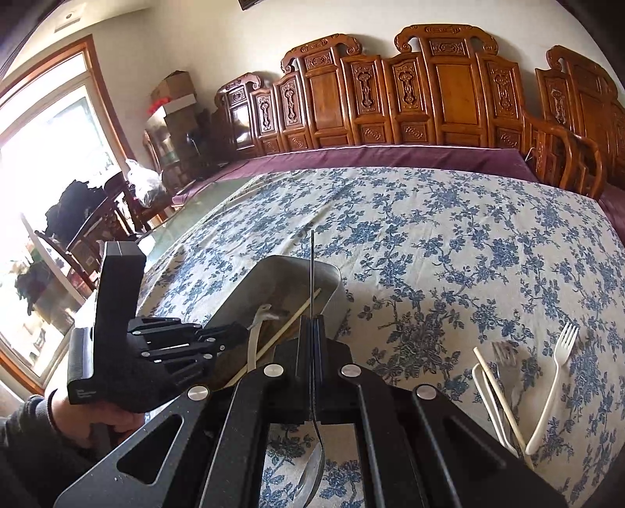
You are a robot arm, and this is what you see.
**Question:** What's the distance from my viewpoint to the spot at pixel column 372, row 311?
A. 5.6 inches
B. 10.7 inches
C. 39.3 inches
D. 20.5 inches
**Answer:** B

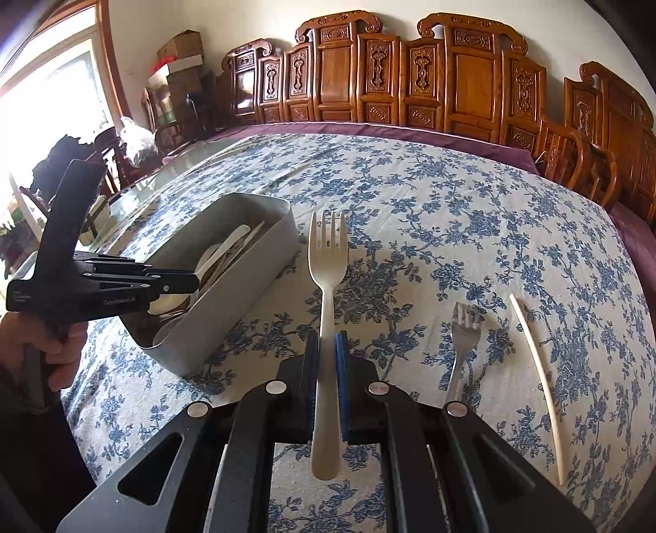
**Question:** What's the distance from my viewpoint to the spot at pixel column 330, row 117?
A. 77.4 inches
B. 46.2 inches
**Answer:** B

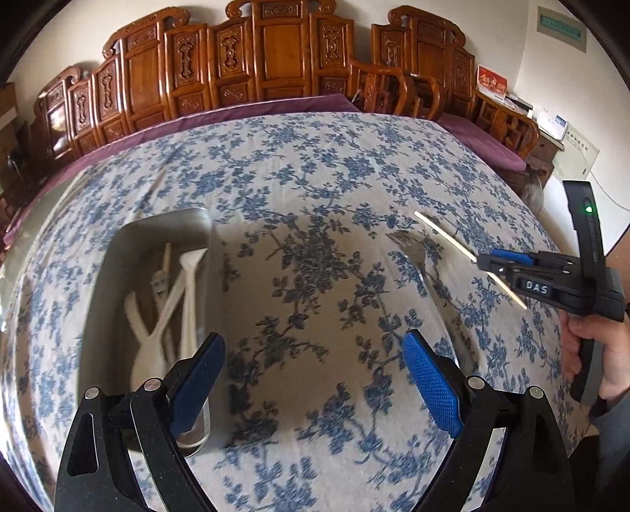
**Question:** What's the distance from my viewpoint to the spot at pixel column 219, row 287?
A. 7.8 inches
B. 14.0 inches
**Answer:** A

